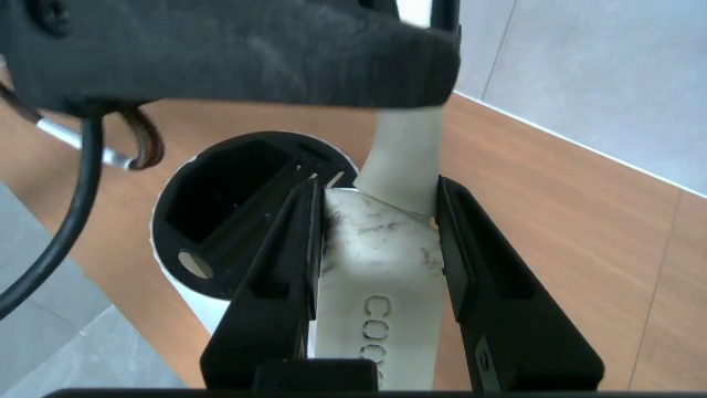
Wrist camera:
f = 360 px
please estimate depth for the spot at (x=651, y=281)
Give it in inches. Roughly is fine. Return JSON.
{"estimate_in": 18}
please estimate depth for the spot at (x=322, y=167)
Give it in inches. Roughly is fine. Return JSON.
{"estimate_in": 11}
How far off is the spot at (x=165, y=123) from the spot at (x=276, y=184) in inches? Roughly is fine. Return JSON.
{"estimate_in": 19}
The spot at (x=700, y=133) — depth in inches? Roughly is fine. Return JSON.
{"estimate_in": 18}
